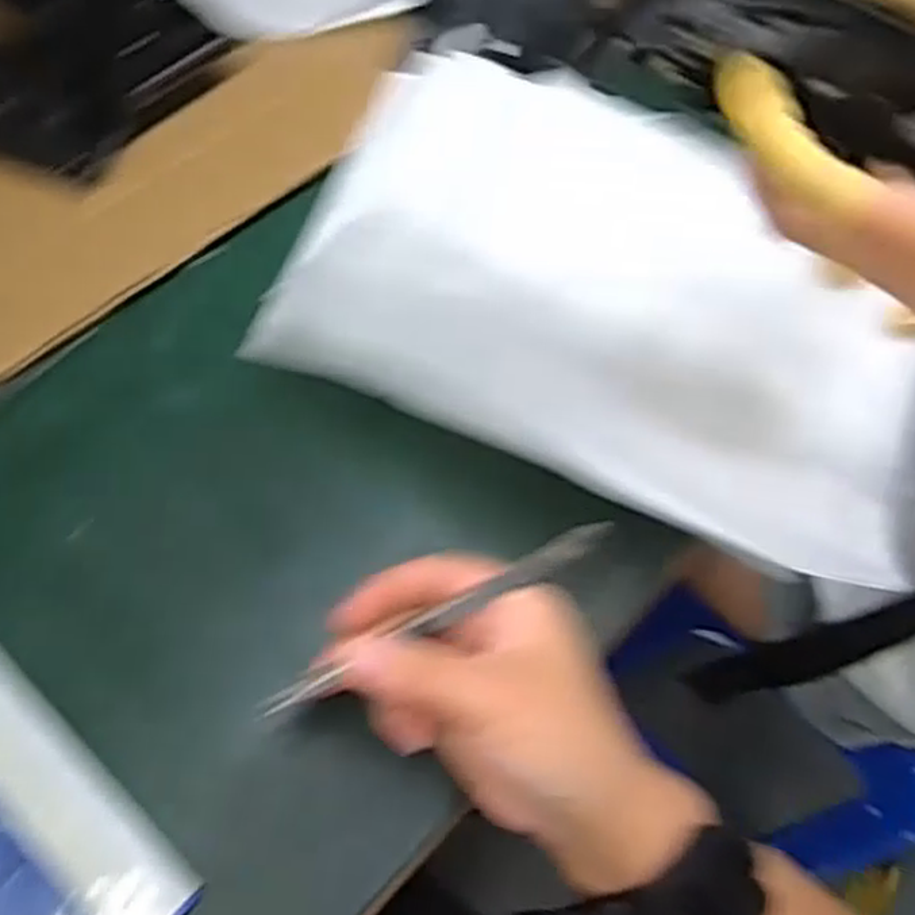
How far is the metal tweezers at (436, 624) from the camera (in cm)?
33.2
